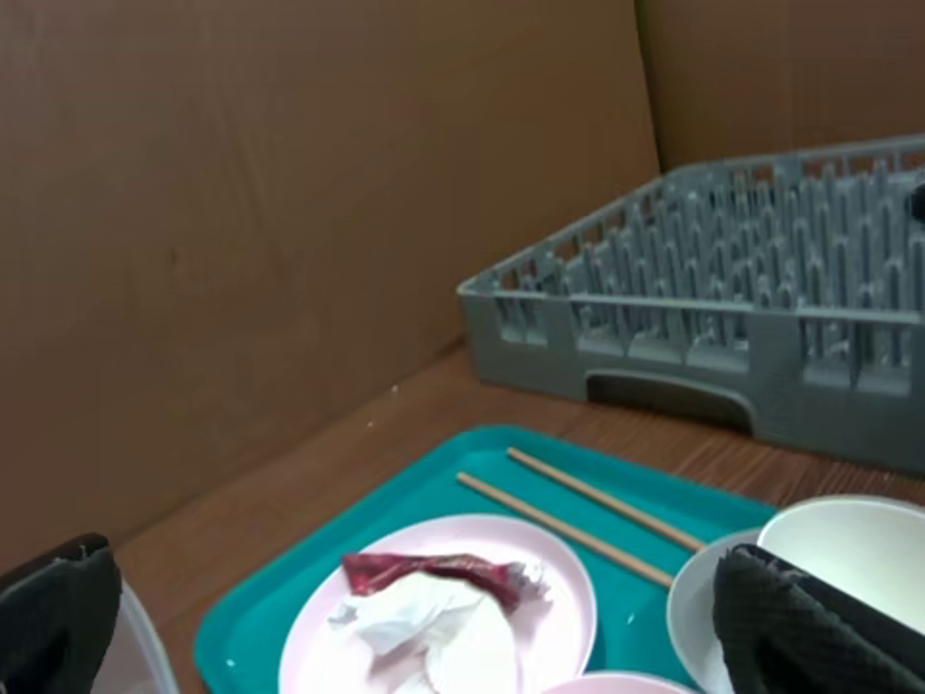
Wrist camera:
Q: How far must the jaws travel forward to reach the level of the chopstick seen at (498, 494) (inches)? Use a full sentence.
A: The forward distance from the fingertips along the gripper's pointing direction to the chopstick seen at (498, 494) is 12.2 in.
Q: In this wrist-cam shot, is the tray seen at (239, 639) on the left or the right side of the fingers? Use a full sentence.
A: The tray seen at (239, 639) is positioned to the gripper's left.
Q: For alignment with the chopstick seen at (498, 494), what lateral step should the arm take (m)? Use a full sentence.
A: Lining my fingers up with the chopstick seen at (498, 494) takes a sideways move of 0.060 m right.
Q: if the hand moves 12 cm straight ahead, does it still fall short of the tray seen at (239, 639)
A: yep
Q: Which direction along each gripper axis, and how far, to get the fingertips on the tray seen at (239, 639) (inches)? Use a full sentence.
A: In the end effector's own frame, reaching the tray seen at (239, 639) takes a move of 4.8 in left, 11.4 in down and 8.7 in forward.
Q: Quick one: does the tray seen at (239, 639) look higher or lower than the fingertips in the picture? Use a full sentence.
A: The tray seen at (239, 639) is lower in the picture.
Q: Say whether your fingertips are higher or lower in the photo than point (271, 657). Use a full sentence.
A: The fingertips are higher in the photo.
